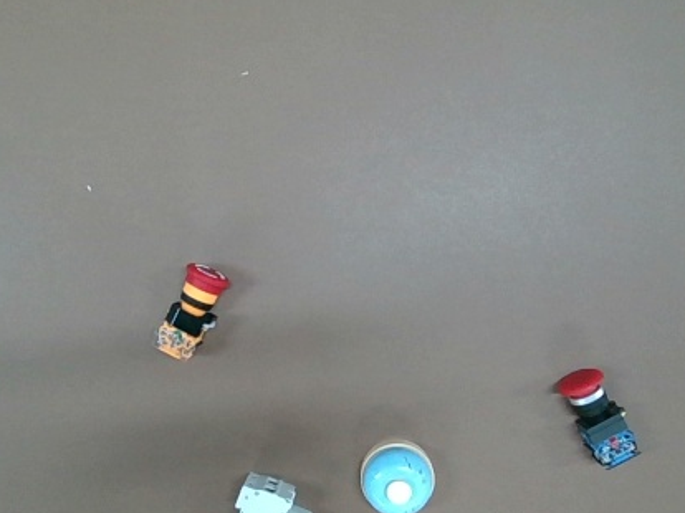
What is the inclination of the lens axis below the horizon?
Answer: 88°
